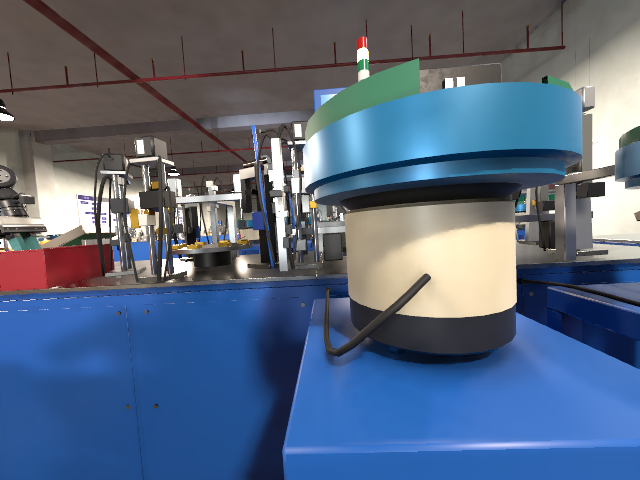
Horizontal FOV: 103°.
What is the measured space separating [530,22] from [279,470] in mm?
6509

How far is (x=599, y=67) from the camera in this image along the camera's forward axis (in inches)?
133.61

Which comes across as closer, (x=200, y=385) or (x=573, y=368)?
(x=573, y=368)

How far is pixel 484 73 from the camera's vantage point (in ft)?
3.885

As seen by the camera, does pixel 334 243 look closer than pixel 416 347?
No

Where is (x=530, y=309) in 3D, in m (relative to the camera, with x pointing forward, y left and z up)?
(0.670, -0.551, -0.182)

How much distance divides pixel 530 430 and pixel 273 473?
79.9 cm

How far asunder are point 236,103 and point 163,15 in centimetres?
263.9

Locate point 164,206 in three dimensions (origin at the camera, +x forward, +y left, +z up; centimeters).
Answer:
(73.0, 44.4, 9.6)

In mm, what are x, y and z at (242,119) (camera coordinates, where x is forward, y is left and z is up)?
(6898, 2088, 3246)

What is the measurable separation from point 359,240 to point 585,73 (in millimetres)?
5431

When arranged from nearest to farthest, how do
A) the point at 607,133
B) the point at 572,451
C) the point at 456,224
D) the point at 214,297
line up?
the point at 572,451
the point at 456,224
the point at 214,297
the point at 607,133

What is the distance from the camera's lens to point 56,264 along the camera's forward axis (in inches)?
28.98

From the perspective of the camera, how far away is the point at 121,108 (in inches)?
243.48

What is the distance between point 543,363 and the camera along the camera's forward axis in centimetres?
26.9

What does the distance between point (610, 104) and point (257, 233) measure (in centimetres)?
473.8

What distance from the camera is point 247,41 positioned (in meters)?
4.238

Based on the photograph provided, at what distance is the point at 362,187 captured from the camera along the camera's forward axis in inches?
9.70

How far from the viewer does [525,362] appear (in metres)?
0.273

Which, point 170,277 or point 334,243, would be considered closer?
point 170,277

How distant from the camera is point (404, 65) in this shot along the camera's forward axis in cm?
21.2

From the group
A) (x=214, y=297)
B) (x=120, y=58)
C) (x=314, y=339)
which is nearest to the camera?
(x=314, y=339)

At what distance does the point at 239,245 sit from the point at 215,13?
14.470 feet
